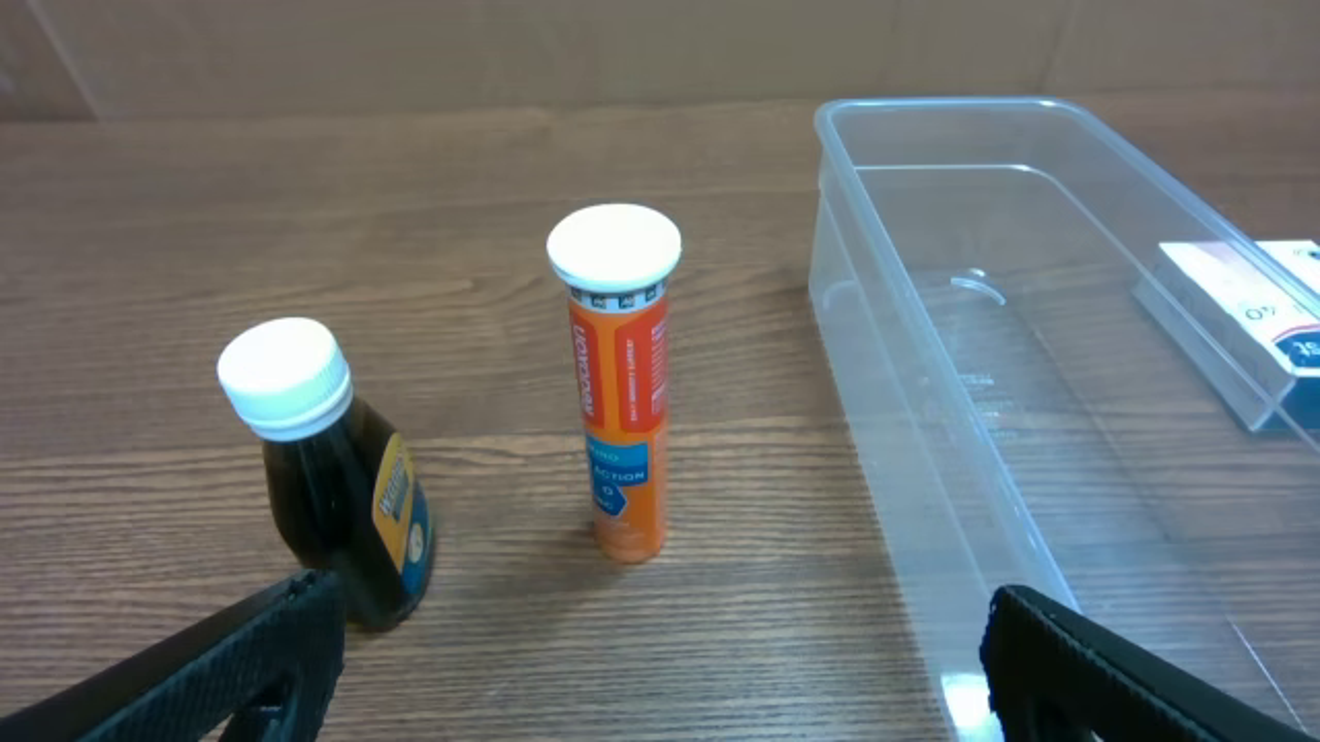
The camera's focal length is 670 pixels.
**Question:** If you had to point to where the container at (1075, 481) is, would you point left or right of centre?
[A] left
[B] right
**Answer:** [B]

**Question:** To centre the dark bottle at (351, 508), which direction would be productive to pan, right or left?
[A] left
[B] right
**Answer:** [A]

